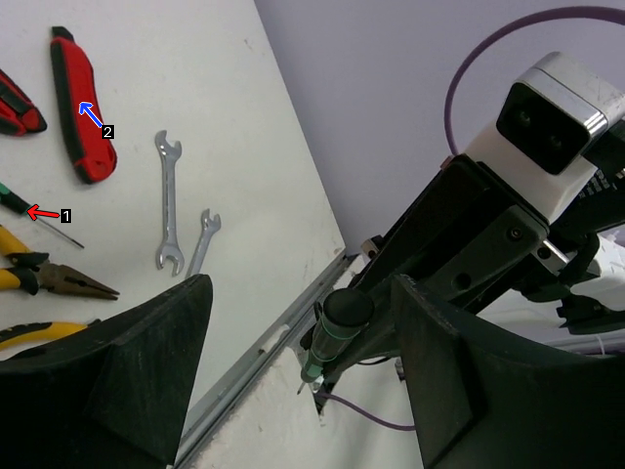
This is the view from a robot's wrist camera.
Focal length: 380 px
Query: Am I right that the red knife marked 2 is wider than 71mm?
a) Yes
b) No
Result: b
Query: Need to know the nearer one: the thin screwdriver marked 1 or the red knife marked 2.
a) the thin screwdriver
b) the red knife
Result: a
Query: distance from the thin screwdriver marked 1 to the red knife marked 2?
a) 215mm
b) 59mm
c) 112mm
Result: c
